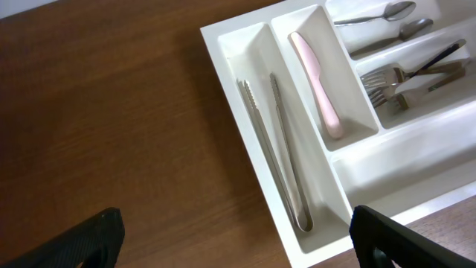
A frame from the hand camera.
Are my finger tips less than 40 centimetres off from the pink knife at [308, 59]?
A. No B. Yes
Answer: B.
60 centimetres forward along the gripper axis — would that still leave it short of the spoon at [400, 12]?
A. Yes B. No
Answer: B.
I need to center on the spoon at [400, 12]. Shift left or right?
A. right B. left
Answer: A.
